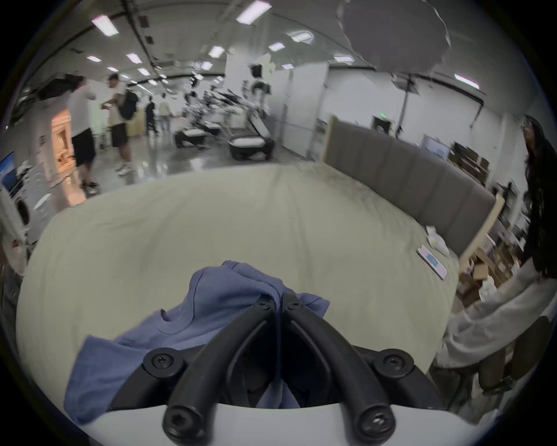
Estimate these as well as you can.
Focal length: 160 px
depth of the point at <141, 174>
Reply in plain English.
Looking through the camera, the point at <141, 174> is about 1855 mm away.
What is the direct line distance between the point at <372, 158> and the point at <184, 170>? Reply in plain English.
Going straight from the point at <372, 158> to the point at <184, 170> covers 2256 mm.
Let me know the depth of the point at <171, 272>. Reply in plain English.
The image puts the point at <171, 272> at a depth of 317 mm.
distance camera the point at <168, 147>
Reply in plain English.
The distance between the lens and the point at <168, 147> is 3140 mm.
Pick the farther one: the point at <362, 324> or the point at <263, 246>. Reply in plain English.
Between the point at <362, 324> and the point at <263, 246>, the object deeper in the scene is the point at <263, 246>.
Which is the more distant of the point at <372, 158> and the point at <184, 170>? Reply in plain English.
Of the point at <372, 158> and the point at <184, 170>, the one sitting further away is the point at <184, 170>.
